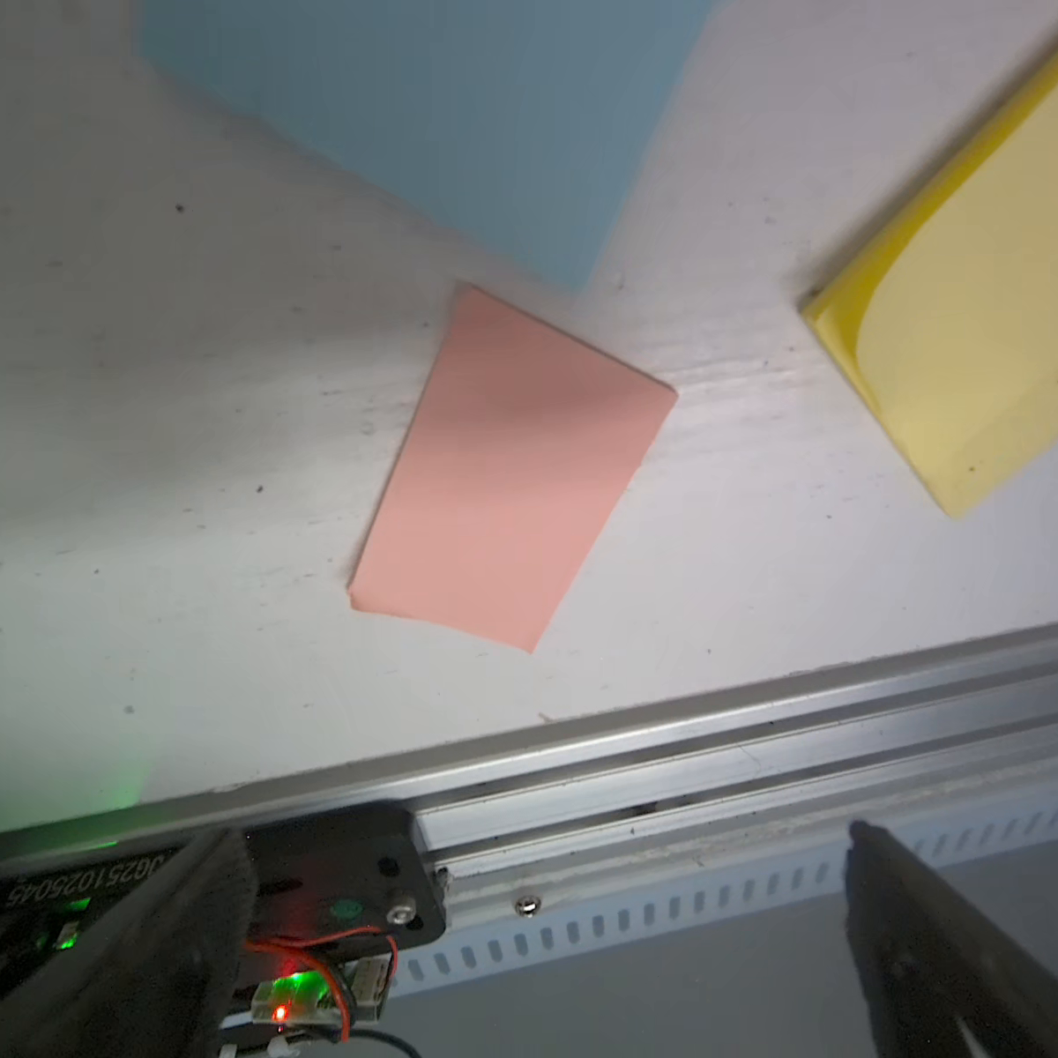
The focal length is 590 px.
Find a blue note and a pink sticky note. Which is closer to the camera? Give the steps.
Blue note: pixel (491, 108), depth ≈ 10.0 cm
Pink sticky note: pixel (538, 420), depth ≈ 13.1 cm
Depths: 10.0 < 13.1
Answer: blue note
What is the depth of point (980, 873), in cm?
28.4
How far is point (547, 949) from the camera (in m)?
0.25
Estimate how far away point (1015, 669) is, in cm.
20.8
